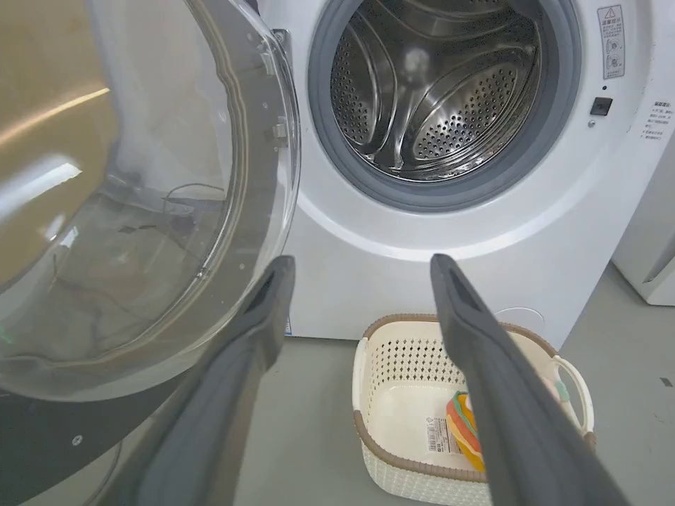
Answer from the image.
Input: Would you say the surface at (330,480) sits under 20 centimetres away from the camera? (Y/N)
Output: N
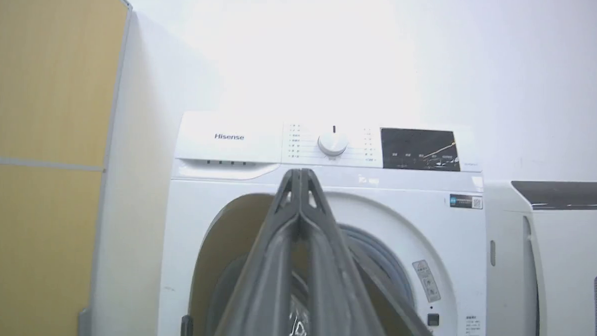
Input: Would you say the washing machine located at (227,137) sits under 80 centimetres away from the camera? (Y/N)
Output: Y
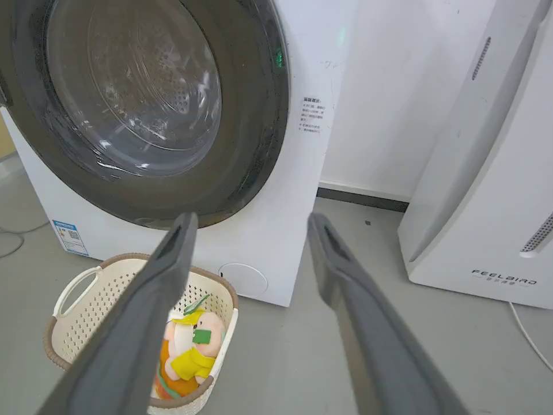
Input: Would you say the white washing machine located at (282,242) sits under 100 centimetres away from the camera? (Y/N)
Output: Y
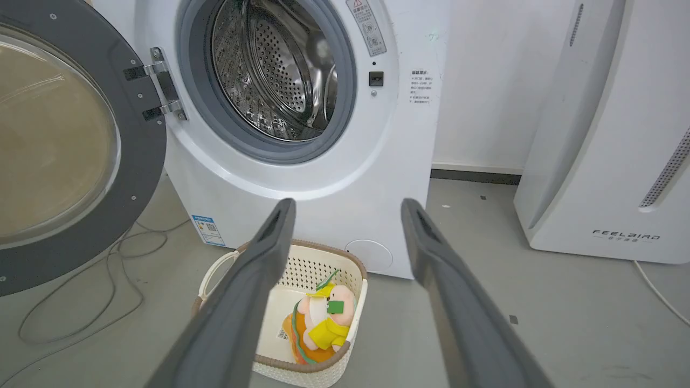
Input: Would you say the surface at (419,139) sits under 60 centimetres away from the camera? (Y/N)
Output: Y
